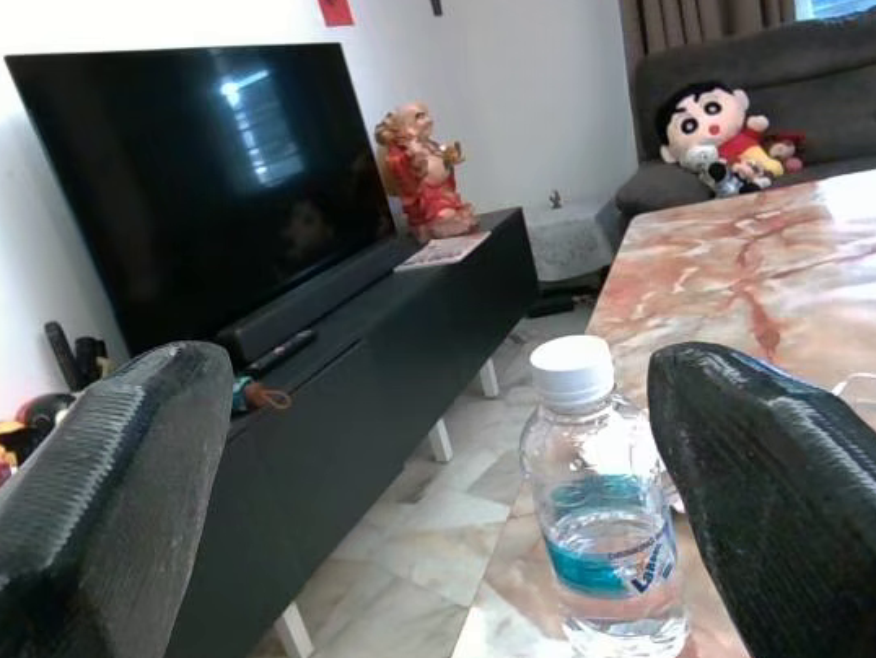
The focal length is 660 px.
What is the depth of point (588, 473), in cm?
24.3
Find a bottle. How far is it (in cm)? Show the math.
Location: (593, 468)
Opposite edges: (538, 521), (663, 489)
Apparent size = sqrt((663 - 538)^2 + (521 - 489)^2) = 129 px
True size: about 4.9 cm
Depth = focal length * true size / apparent size = 660 * 4.9 / 129 = 25.1 cm
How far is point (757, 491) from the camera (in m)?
0.073
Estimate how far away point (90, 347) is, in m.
1.208
